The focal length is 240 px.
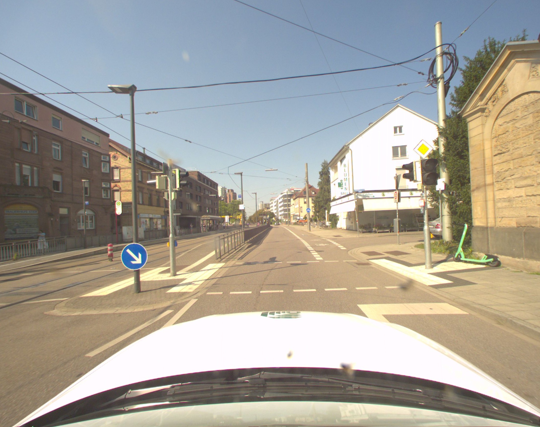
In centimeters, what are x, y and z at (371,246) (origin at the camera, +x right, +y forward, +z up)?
(526, 1237, -170)

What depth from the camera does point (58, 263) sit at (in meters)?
12.2

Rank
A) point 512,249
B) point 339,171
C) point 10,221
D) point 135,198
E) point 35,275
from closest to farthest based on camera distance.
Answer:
point 512,249, point 35,275, point 10,221, point 339,171, point 135,198

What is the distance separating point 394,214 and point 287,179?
12906mm

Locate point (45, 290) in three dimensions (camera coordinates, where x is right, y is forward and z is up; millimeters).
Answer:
(-5984, 6644, -2041)

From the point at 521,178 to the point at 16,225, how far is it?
107 ft

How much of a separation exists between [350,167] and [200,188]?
2186 inches

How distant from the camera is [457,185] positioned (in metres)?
8.26

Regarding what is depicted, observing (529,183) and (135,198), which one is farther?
(135,198)

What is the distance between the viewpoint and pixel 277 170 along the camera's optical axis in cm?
3328

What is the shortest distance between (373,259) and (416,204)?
44.0ft

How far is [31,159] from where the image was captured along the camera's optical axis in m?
23.9

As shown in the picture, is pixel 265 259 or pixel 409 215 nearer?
pixel 265 259

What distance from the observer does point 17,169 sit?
900 inches

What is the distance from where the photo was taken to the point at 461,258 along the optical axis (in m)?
6.94

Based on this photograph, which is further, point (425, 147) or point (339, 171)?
point (339, 171)

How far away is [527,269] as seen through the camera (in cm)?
548

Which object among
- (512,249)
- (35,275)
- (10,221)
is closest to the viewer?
(512,249)

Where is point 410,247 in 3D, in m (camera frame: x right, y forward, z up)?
(6.25, 10.55, -1.51)

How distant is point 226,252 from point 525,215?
9703 millimetres

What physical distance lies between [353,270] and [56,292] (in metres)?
7.97

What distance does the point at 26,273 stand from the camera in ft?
31.7

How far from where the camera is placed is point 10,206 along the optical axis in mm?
21747
